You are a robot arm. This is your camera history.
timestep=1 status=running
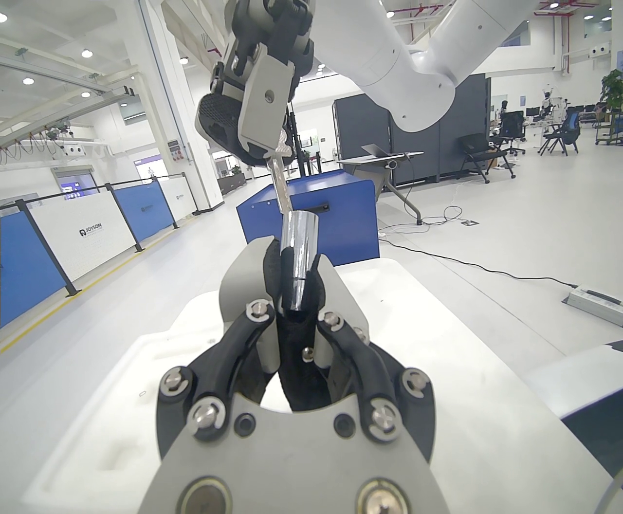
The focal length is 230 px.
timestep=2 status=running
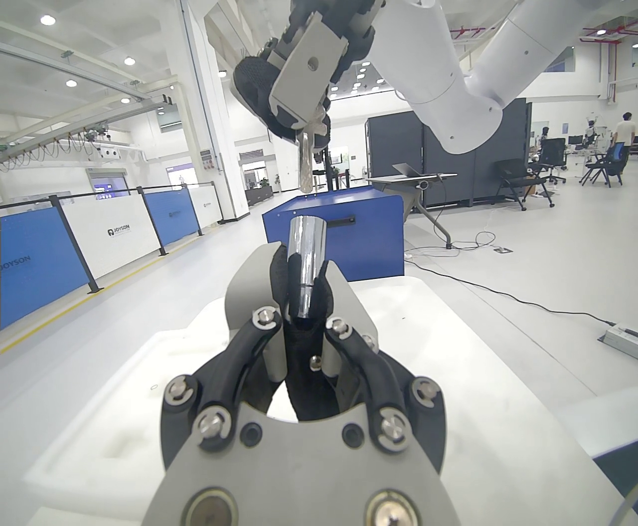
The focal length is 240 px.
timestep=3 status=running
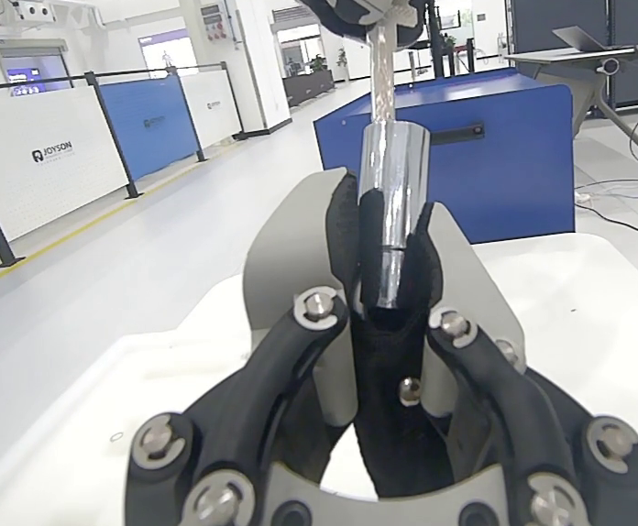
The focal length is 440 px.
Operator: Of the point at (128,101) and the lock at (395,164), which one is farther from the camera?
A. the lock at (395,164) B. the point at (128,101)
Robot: B
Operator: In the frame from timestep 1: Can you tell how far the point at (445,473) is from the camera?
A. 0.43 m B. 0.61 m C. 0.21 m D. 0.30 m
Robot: C
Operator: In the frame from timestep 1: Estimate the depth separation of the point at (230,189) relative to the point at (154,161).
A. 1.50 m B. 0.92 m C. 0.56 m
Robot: A
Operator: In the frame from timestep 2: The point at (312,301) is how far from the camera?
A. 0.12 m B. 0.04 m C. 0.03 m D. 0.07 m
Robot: A
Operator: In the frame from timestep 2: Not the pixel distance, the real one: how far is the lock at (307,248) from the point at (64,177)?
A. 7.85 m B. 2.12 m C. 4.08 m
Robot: A
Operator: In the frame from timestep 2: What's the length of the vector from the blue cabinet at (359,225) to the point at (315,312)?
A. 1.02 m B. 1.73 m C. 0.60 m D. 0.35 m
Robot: C
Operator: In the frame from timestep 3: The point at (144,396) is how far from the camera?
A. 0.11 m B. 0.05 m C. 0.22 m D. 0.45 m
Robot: D
